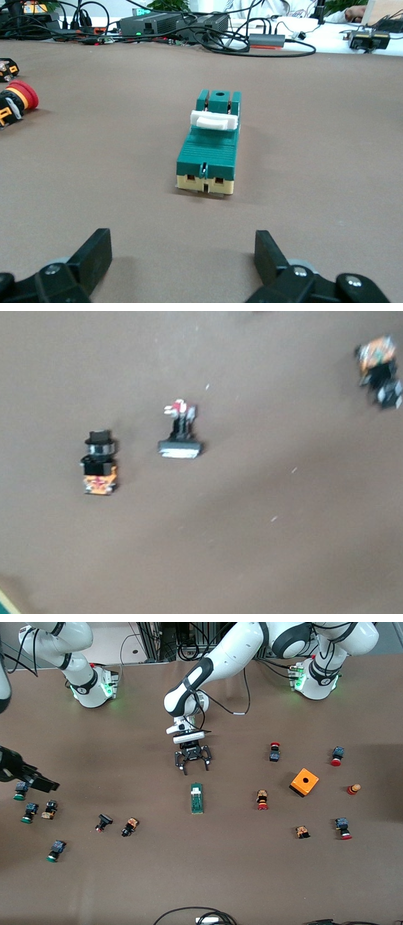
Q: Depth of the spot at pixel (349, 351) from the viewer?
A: about 48.6 cm
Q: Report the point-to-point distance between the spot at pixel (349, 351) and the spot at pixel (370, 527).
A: about 21.6 cm
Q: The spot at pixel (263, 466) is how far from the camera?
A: about 52.5 cm
